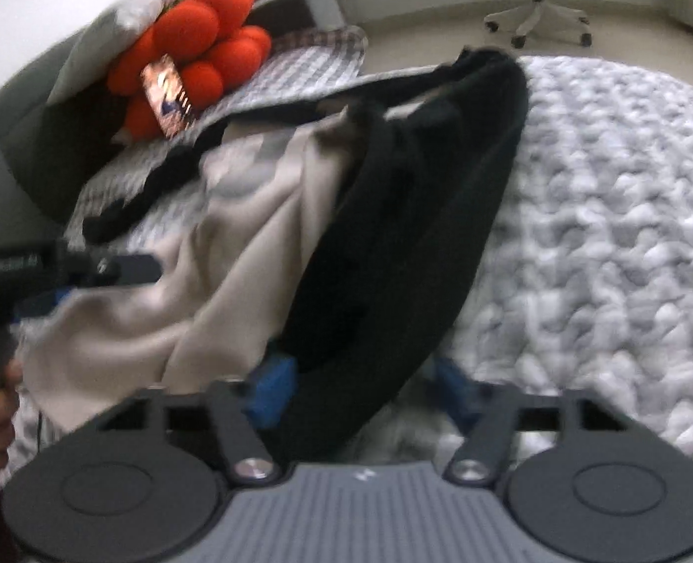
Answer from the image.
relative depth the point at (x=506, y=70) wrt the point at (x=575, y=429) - 18 cm
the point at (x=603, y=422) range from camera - 7 cm
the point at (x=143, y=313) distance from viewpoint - 20 cm
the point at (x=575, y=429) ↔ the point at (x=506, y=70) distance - 29 cm
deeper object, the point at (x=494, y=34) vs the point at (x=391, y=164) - the point at (x=494, y=34)
